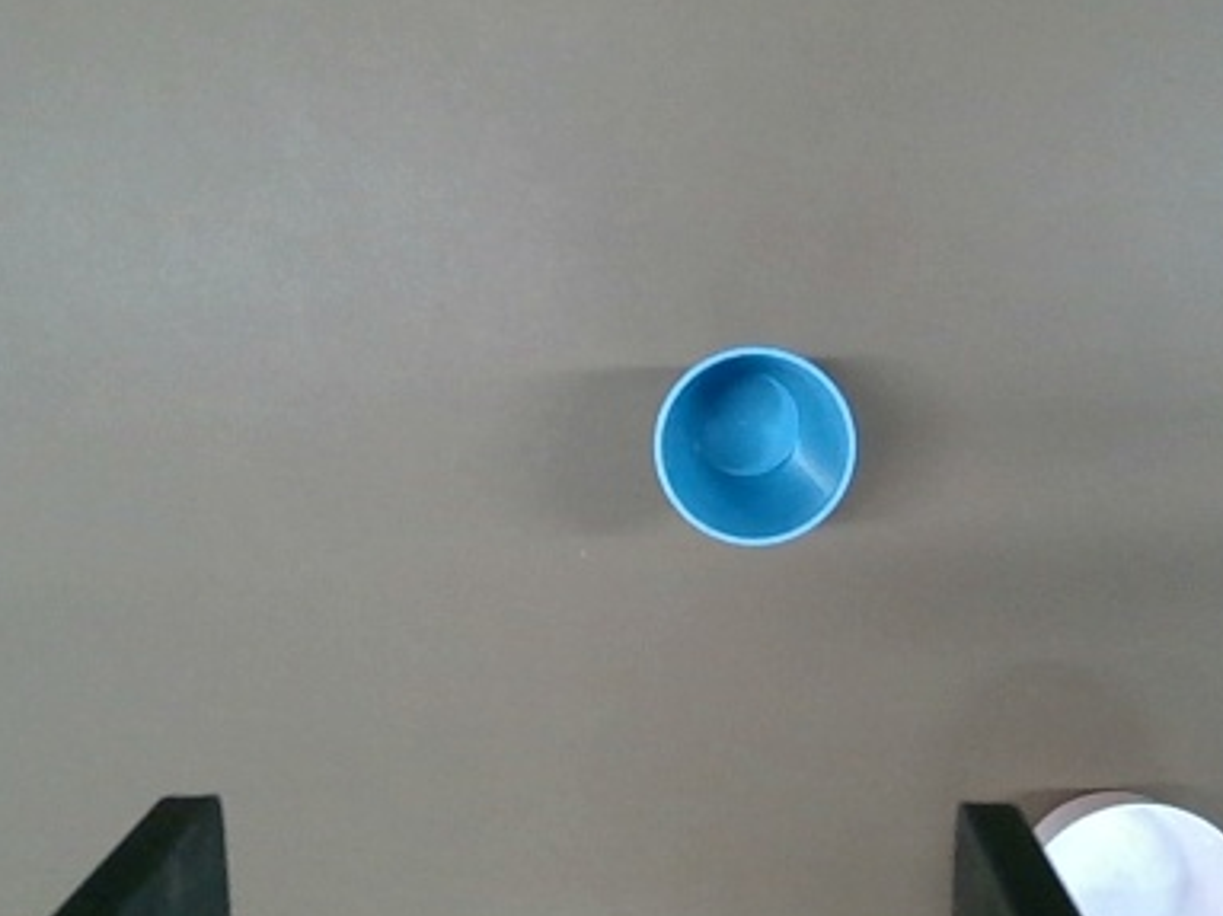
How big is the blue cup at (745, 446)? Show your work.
Real size ≈ 8.9 cm
Edge pixels: (656, 446), (854, 446)
Size in the image = 854 - 656 = 198 px
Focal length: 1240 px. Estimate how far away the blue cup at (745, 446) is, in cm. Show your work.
Distance from the camera = focal length × real size / size in the image = 1240 × 8.9 / 198 = 55.7 cm
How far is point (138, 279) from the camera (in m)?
0.620
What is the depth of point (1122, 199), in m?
0.609
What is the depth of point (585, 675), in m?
0.634
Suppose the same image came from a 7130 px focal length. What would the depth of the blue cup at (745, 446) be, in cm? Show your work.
Distance from the camera = focal length × real size / size in the image = 7130 × 8.9 / 198 = 320.5 cm
